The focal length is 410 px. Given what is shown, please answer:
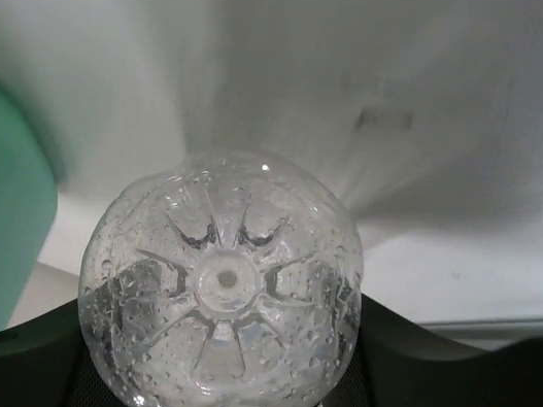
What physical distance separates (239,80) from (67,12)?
44 mm

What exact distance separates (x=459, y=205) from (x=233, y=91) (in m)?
0.074

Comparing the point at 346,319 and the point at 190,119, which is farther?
the point at 190,119

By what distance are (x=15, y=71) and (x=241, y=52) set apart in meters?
0.083

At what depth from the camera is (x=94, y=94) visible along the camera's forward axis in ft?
0.412

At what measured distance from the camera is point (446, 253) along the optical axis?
0.157m

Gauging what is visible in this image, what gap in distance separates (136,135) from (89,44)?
0.042 metres

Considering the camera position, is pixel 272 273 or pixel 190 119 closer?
pixel 272 273

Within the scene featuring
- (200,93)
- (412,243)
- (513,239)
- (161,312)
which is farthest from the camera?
(412,243)

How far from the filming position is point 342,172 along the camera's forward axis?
0.406 feet

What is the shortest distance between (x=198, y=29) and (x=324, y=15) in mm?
28

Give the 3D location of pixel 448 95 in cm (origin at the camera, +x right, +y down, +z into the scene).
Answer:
(3.6, -2.2, 8.5)

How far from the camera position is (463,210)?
12.4 cm

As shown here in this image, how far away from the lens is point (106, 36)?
0.325 ft

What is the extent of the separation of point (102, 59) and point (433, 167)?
9.3 cm

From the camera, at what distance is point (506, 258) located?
14.5cm

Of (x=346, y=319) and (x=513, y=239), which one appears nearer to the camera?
(x=346, y=319)

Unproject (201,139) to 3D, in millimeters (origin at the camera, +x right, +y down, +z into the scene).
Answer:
(-23, -21, 131)

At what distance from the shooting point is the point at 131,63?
0.347 feet

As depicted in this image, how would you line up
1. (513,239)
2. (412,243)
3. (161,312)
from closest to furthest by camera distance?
1. (161,312)
2. (513,239)
3. (412,243)

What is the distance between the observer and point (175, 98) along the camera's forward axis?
0.375 ft

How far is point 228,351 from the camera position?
8.2 cm

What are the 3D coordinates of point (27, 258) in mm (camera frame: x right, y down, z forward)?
(-112, 25, 178)
